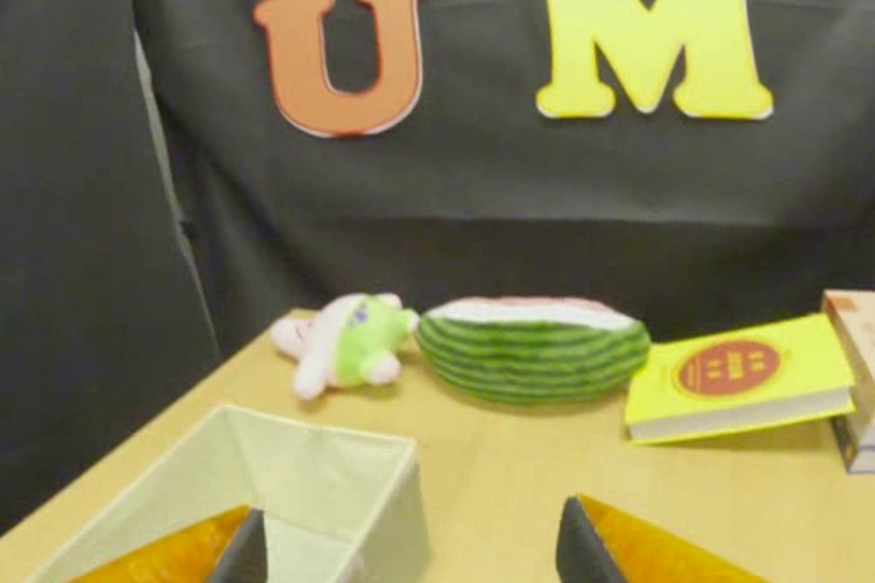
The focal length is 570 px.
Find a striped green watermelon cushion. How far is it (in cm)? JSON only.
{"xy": [534, 351], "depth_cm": 64.5}
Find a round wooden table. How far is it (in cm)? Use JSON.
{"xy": [816, 527], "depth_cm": 41.5}
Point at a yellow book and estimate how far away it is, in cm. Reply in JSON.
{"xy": [736, 377], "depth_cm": 57.8}
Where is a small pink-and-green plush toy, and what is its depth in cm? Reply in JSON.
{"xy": [344, 339], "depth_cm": 74.1}
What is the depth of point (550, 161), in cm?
81.4
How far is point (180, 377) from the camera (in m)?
1.178
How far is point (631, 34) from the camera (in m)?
0.687
